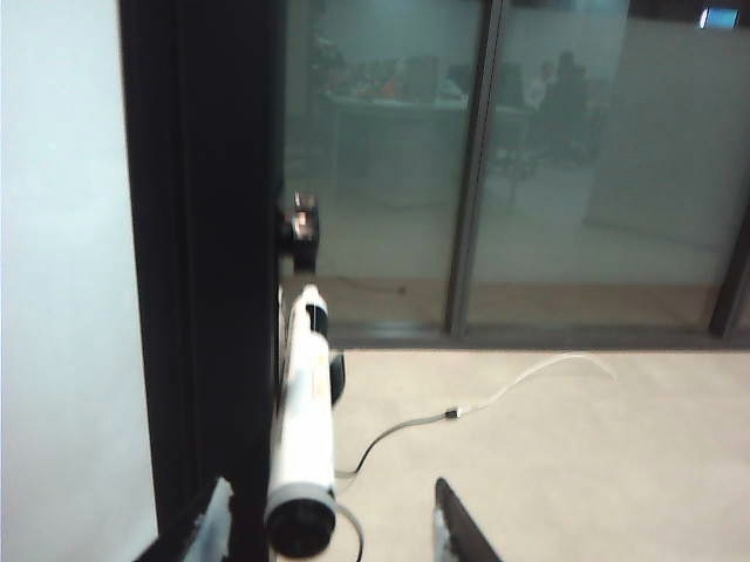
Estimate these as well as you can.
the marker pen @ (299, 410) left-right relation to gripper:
left
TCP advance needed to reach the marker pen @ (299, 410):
0.04 meters
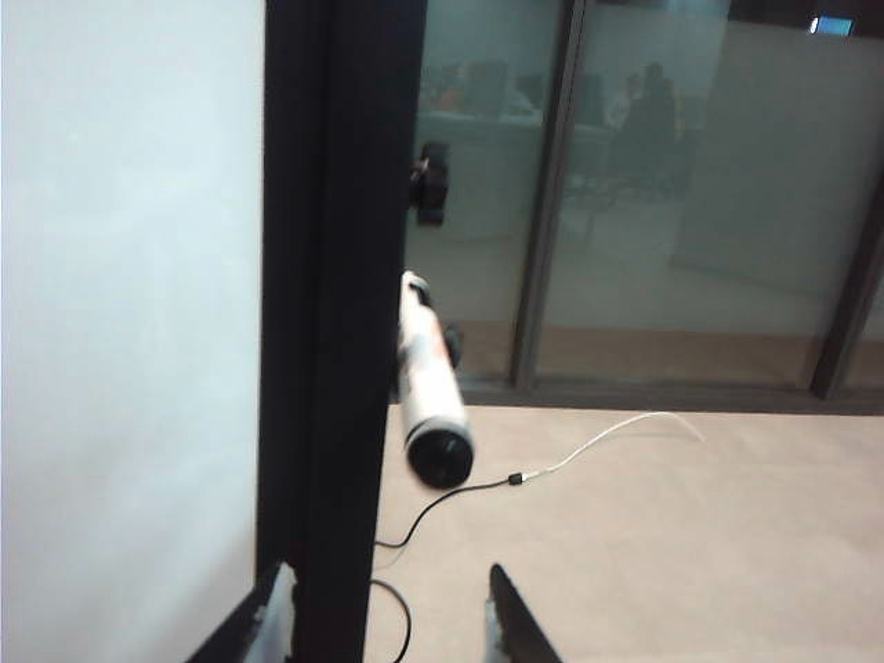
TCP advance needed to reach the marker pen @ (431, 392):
0.06 meters
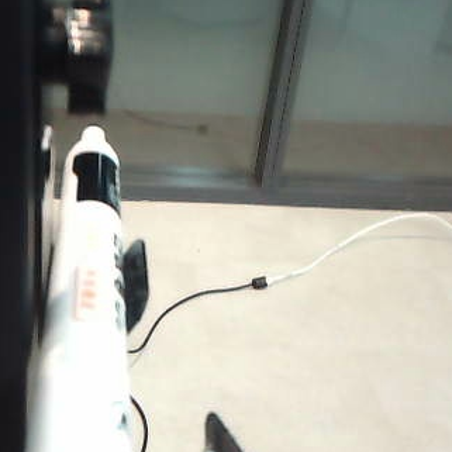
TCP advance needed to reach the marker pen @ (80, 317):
0.02 meters
